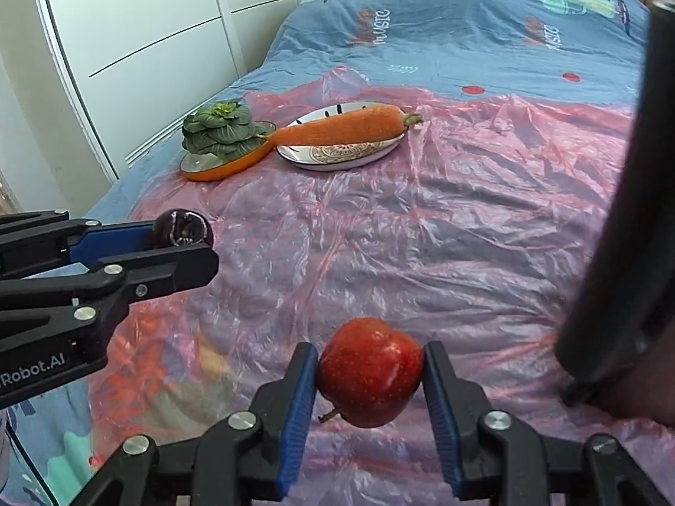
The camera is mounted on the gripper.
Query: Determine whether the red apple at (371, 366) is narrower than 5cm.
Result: yes
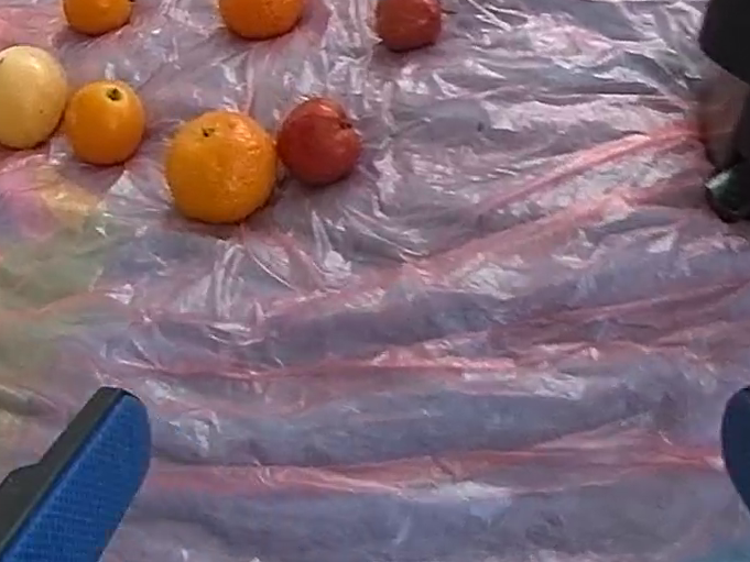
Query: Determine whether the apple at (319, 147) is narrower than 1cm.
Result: no
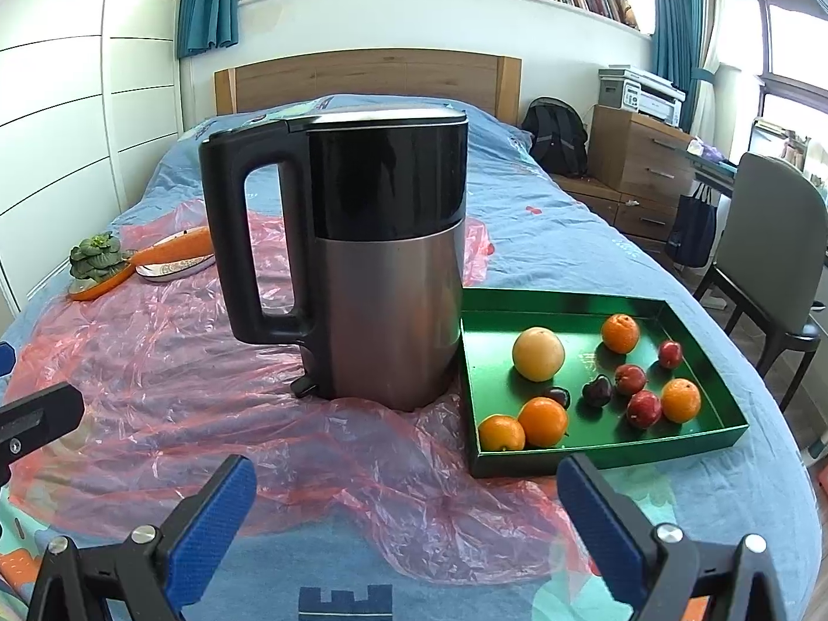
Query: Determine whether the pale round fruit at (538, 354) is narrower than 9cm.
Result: yes
